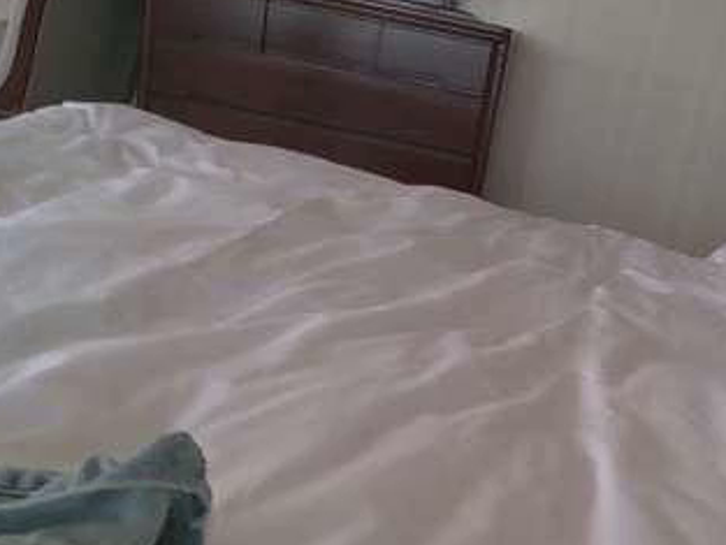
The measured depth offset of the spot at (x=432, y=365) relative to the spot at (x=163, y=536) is 29 centimeters.
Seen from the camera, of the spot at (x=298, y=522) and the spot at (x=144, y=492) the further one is the spot at (x=298, y=522).
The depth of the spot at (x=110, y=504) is 30 centimeters.
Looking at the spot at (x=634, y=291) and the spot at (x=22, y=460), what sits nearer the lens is the spot at (x=22, y=460).
